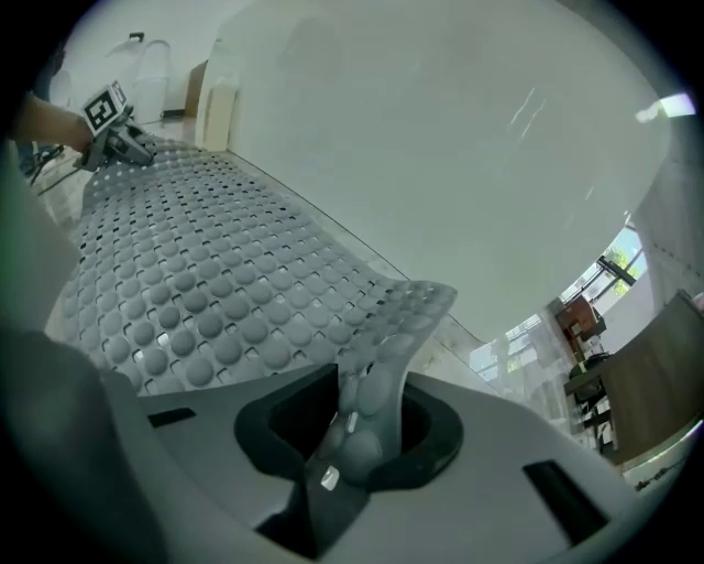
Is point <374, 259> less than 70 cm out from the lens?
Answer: Yes
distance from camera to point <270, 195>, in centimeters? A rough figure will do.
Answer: Around 28 cm
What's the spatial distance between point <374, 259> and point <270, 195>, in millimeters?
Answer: Around 239 mm
